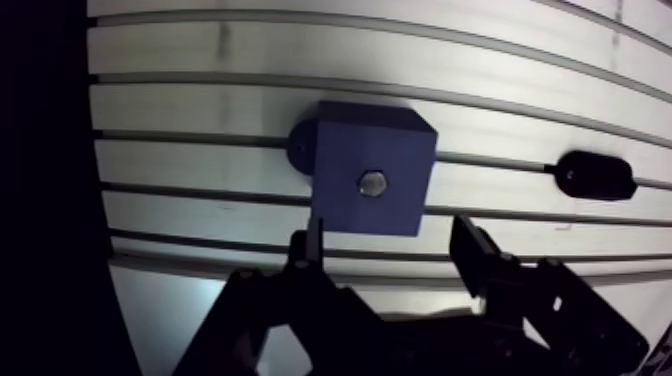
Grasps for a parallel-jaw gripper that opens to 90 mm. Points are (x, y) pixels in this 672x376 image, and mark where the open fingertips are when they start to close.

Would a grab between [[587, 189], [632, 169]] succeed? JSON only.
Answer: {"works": false, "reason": "finger_hits_object"}

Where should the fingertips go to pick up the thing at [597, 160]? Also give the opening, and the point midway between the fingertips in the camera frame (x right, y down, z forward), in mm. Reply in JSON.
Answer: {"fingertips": [[587, 206], [602, 149]], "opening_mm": 61, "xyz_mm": [270, -13, 308]}

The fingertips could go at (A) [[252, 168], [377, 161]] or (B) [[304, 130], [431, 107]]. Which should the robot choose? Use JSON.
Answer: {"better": "B", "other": "finger_hits_object"}

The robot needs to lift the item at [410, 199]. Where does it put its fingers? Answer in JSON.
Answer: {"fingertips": [[305, 130], [434, 118]]}

